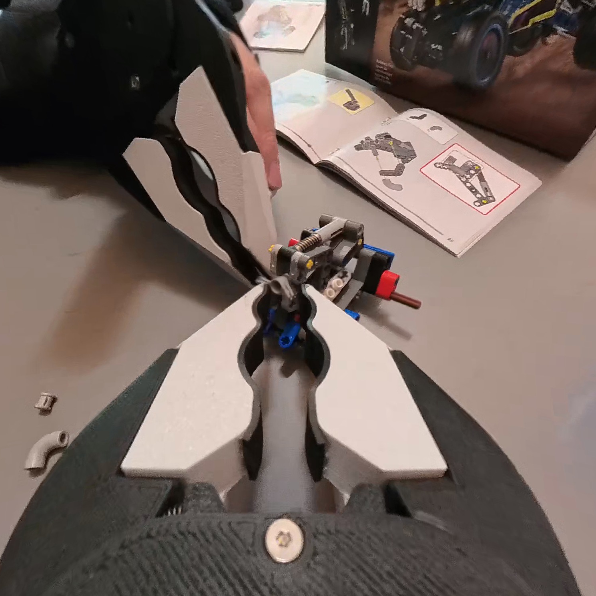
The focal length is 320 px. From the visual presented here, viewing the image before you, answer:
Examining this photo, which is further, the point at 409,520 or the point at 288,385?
the point at 288,385

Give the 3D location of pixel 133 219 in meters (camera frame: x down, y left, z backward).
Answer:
(-0.058, 0.127, -0.245)

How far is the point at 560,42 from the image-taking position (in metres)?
0.228

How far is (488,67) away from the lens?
10.31 inches

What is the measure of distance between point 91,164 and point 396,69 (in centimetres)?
28.8

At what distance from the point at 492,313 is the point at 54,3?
0.271 metres

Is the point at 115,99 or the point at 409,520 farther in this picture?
the point at 115,99

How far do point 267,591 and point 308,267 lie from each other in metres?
0.121

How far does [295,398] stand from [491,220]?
18.3 cm

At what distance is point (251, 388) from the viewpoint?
80mm

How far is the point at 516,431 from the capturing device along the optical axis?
15.6 cm

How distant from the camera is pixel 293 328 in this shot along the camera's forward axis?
16.2 cm

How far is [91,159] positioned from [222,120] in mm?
213

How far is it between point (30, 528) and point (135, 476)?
0.017 m

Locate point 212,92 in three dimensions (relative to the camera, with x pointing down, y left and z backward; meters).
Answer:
(-0.090, 0.039, -0.148)

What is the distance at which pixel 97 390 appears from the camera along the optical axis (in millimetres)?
170

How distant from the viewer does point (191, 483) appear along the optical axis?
5.9 centimetres

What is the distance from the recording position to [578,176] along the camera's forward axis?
0.840ft

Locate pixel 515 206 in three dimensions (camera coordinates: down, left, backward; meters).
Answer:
(-0.063, -0.152, -0.240)

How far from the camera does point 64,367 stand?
0.178 m
